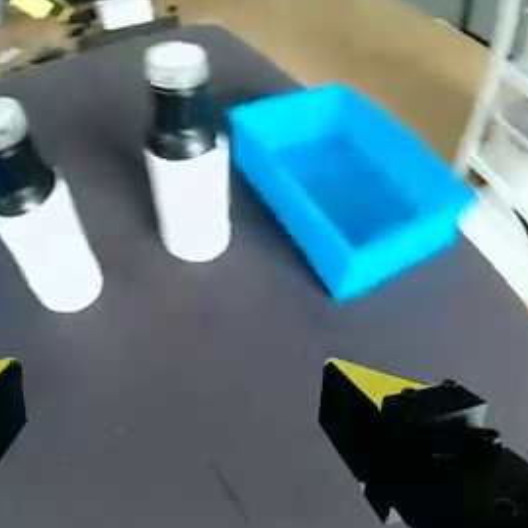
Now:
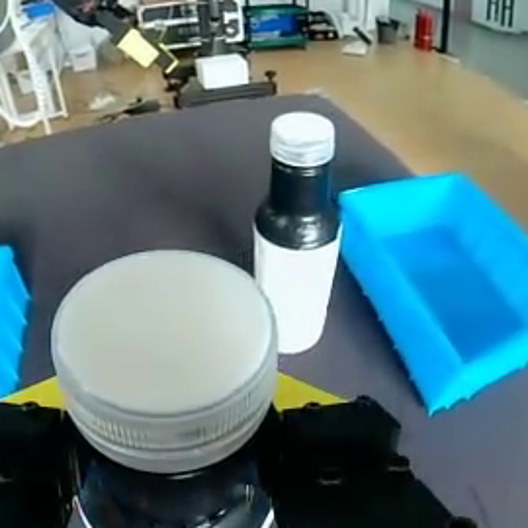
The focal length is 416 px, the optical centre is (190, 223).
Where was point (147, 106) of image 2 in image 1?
[52, 54]
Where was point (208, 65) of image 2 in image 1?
[108, 6]
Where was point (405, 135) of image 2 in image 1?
[311, 57]
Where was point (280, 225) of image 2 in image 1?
[168, 143]
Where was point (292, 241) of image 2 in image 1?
[179, 154]
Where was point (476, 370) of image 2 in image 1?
[368, 257]
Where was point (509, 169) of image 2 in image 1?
[419, 83]
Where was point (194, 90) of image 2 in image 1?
[97, 33]
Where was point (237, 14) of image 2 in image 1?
out of view
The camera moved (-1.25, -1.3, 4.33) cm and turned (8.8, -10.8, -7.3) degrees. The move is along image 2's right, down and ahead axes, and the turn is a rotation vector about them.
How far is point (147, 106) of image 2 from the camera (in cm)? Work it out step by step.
Same point in image 1: (52, 54)
Lens distortion: too large to triangulate
Estimated depth ≈ 282.4 cm
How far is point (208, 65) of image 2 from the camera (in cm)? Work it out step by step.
Same point in image 1: (108, 6)
Lens distortion: too large to triangulate
Estimated depth ≈ 245.2 cm
